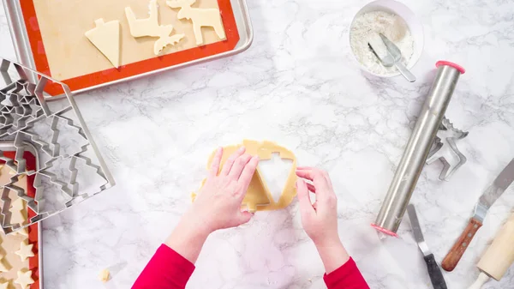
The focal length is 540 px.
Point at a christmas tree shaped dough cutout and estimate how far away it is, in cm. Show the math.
Pixel: (106, 39)
Edges: (98, 19), (117, 67)
Size in pixels = √((117 - 98)² + (67 - 19)²) = 52 px
Actual size ≈ 10.9 cm
Distance = focal length × actual size / size in pixels = 540 × 10.9 / 52 = 113.2 cm
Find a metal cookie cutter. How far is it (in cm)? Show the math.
Pixel: (447, 149)
Edges: (445, 180), (449, 120)
Size in pixels = √((449 - 445)² + (180 - 120)²) = 60 px
Actual size ≈ 13.4 cm
Distance = focal length × actual size / size in pixels = 540 × 13.4 / 60 = 120.6 cm
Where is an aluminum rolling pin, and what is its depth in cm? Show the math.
Pixel: (418, 148)
Edges: (384, 232), (452, 64)
Size in pixels = √((452 - 384)² + (232 - 64)²) = 181 px
Actual size ≈ 39.1 cm
Distance = focal length × actual size / size in pixels = 540 × 39.1 / 181 = 116.7 cm
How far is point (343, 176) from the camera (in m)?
1.222
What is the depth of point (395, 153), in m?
1.231
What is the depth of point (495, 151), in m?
1.250
